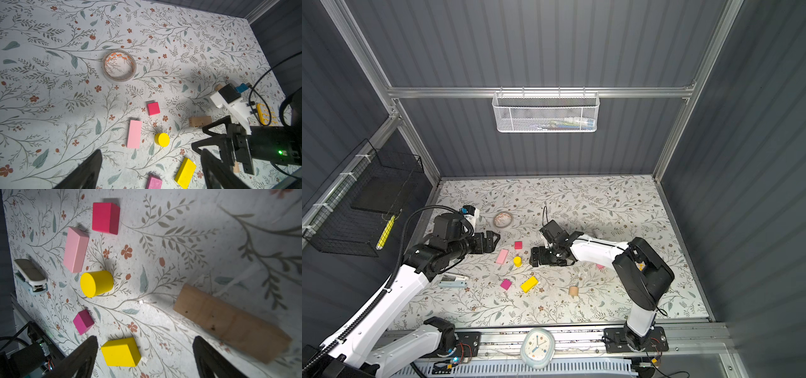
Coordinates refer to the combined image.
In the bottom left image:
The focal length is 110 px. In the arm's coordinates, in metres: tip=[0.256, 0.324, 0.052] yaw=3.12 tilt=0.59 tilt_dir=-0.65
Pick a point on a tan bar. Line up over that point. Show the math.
Tan bar: pixel (232, 323)
Spot straight below the gripper: (159, 321)
Gap right in the picture ≈ 0.066 m
Gap up in the picture ≈ 0.020 m
Picture right, in the arm's axes = (cos(yaw), sin(yaw)) = (cos(3.12), sin(3.12)) = (-1.000, 0.022)
Picture up, in the arm's axes = (-sin(yaw), cos(yaw)) = (-0.022, -1.000)
Move = gap right × picture right + gap up × picture up = 0.066 × (-1.000, 0.022) + 0.020 × (-0.022, -1.000) = (-0.066, -0.019) m
New position = tip + move = (0.256, 0.324) + (-0.066, -0.019) = (0.190, 0.305) m
Length of the move = √((-0.066)² + (-0.019)²) = 0.069 m
Lined up to begin with (within 0.02 m)? 0.069 ≥ 0.02, so no
